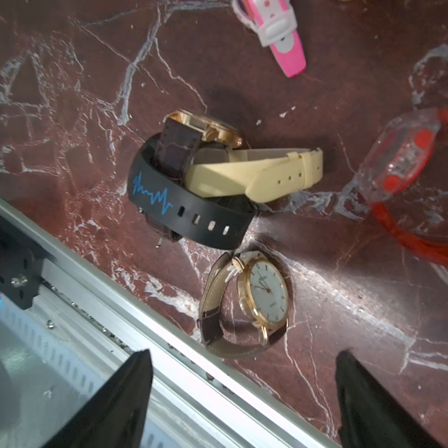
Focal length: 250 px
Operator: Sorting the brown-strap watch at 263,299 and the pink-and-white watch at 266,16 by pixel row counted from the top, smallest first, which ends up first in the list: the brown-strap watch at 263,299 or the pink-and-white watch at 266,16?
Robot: the pink-and-white watch
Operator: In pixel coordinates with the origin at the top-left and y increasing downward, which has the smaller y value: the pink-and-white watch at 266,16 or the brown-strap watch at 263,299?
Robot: the pink-and-white watch
